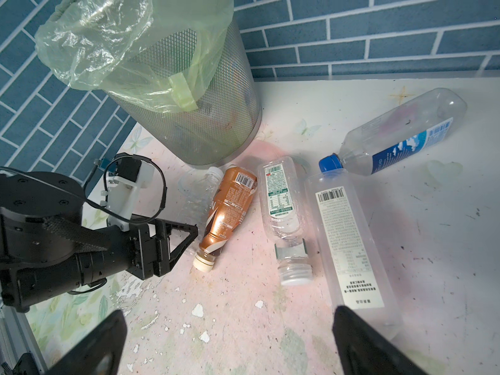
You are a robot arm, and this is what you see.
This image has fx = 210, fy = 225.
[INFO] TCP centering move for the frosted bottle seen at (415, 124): 0.232 m right, then 0.046 m up
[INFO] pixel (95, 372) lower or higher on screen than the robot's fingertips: lower
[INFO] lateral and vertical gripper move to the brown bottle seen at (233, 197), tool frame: 0.013 m right, then 0.058 m down
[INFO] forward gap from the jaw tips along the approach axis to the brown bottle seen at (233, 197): 0.228 m
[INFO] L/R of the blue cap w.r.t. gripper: right
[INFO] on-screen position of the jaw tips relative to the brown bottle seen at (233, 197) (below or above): below
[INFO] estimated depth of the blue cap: 0.298 m
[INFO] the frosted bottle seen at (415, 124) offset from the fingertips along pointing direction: 0.204 m
